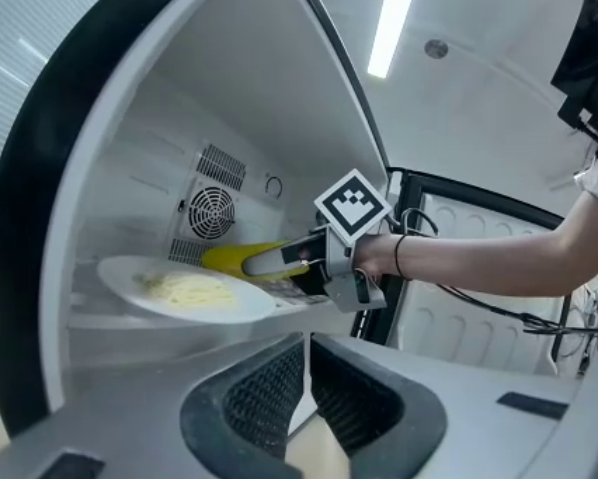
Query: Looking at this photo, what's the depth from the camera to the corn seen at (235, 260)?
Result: Approximately 28.2 centimetres.
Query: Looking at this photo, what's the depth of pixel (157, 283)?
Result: Approximately 14.4 centimetres.
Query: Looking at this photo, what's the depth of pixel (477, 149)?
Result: Approximately 204.2 centimetres.
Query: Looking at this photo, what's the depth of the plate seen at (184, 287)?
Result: Approximately 15.1 centimetres.
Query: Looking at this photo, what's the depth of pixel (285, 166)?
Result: Approximately 39.4 centimetres.
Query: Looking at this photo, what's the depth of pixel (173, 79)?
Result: Approximately 19.0 centimetres.
